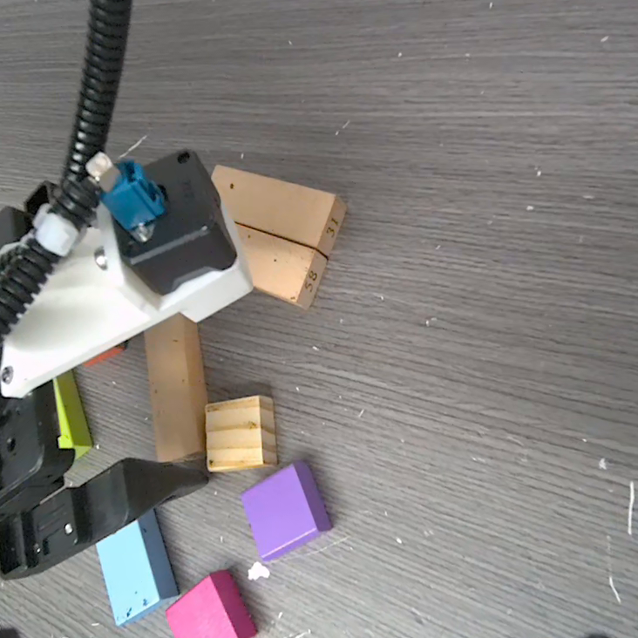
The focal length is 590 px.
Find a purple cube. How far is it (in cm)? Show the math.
Pixel: (281, 503)
Edge pixels: (250, 524), (319, 496)
Apparent size = sqrt((319 - 250)^2 + (524 - 496)^2) = 74 px
Real size ≈ 3.2 cm
Depth = focal length * real size / apparent size = 590 * 3.2 / 74 = 25.5 cm
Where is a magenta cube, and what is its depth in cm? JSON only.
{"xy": [211, 622], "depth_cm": 25.1}
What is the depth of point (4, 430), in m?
0.206
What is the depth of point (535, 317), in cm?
23.0
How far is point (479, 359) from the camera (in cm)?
23.7
